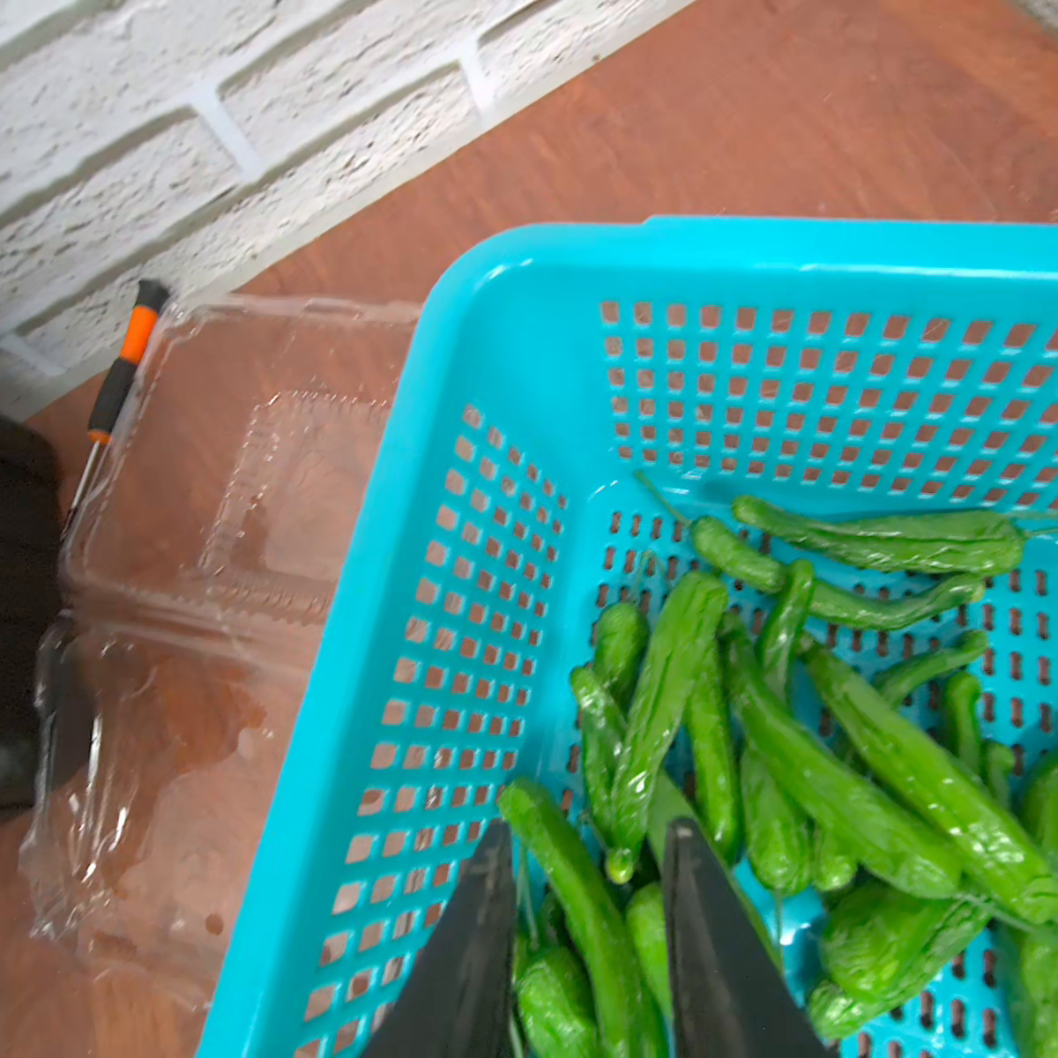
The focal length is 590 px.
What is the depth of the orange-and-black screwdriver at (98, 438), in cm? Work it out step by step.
Actual size: about 14.4 cm
Opposite edges: (63, 534), (157, 281)
Size in the image = sqrt((157 - 63)^2 + (534 - 281)^2) = 270 px
Distance from the camera = focal length * actual size / size in the image = 590 * 14.4 / 270 = 31.5 cm
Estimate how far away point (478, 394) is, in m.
0.185
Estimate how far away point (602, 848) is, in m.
0.211
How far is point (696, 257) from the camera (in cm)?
16.3
